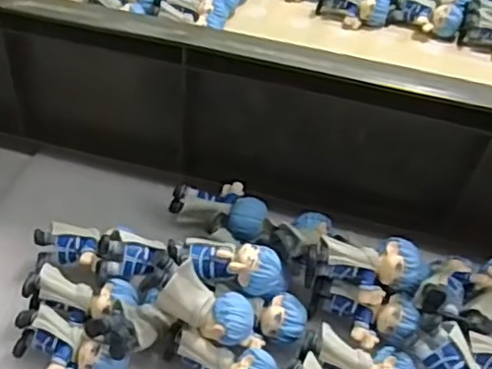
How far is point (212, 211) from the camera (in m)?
0.410
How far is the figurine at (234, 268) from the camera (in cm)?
36.3
